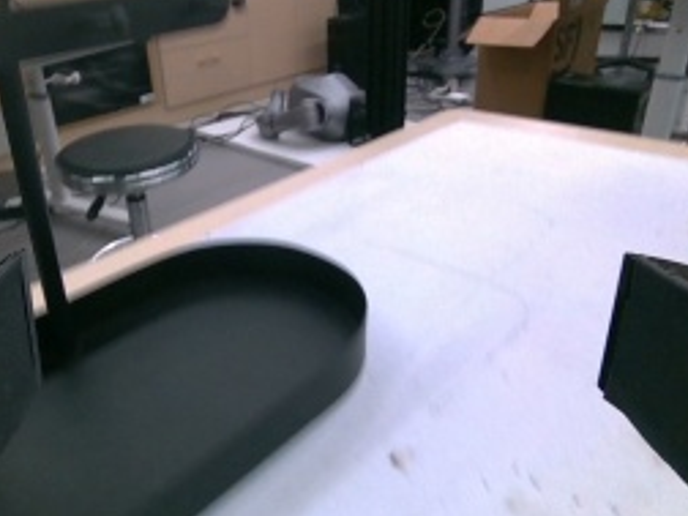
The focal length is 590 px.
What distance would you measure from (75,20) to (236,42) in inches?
119.67

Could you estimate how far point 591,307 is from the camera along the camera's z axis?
0.389 metres

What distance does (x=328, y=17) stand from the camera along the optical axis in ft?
10.666

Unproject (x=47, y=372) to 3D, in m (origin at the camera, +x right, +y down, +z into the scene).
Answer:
(-0.168, 0.065, 0.318)

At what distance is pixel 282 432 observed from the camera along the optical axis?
0.894ft

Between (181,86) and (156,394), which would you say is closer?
(156,394)

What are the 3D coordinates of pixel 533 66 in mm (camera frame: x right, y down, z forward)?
(668, -687, 2215)

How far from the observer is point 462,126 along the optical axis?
713mm

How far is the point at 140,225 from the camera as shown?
1.381m

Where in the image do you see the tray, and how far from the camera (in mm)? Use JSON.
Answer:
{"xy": [227, 353], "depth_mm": 339}

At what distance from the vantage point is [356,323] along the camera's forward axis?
34.7 centimetres

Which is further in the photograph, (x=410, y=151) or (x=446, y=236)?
(x=410, y=151)

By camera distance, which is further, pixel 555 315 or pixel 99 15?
pixel 555 315

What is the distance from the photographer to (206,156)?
8.245ft

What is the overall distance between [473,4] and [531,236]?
12.047 feet

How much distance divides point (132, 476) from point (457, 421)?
15.6 centimetres

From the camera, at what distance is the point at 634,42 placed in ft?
12.560

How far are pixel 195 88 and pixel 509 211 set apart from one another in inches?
108.03
